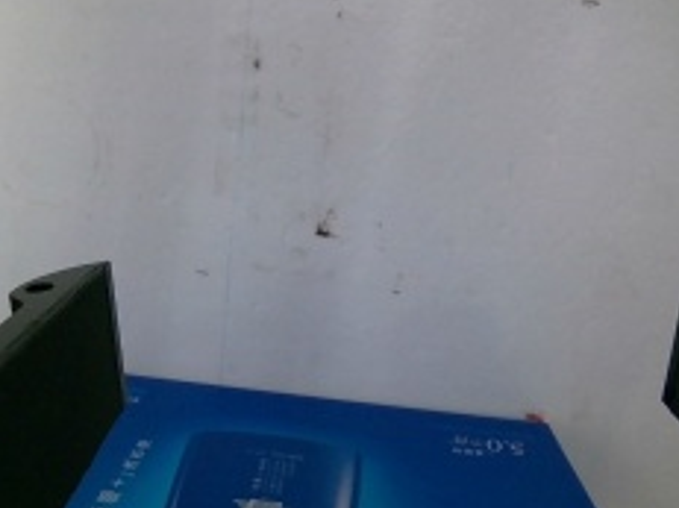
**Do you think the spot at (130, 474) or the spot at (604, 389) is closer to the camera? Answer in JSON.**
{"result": "spot at (130, 474)"}

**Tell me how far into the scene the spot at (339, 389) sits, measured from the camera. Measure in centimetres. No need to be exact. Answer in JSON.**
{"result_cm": 30}

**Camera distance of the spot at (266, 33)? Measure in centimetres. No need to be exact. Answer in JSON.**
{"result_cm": 27}

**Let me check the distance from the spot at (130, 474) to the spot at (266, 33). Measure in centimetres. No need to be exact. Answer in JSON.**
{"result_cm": 18}

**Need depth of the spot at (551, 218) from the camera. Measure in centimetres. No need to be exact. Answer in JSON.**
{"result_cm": 29}

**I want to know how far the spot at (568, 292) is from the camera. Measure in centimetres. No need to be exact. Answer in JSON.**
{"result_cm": 29}

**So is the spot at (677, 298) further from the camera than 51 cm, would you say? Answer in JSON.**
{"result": false}

